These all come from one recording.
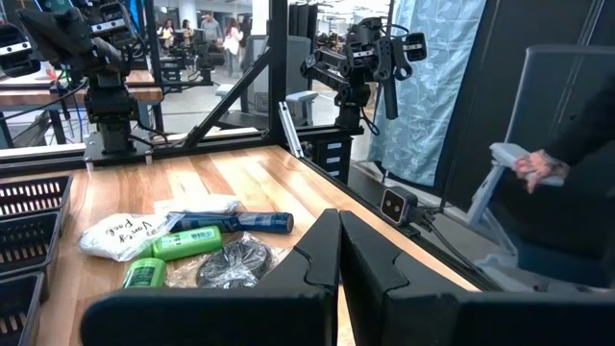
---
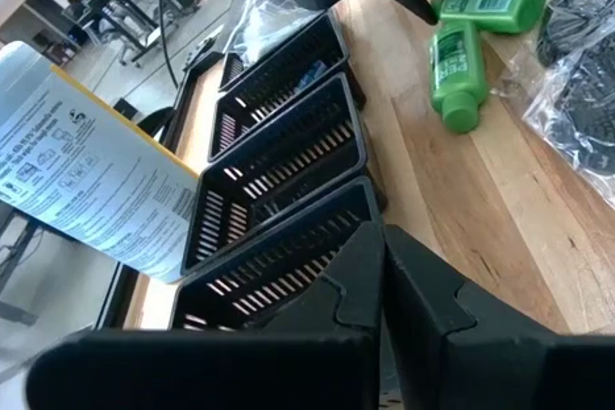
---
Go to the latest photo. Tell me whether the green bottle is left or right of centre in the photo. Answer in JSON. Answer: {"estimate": "right"}
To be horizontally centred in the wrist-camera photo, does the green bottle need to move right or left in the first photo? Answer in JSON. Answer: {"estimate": "right"}
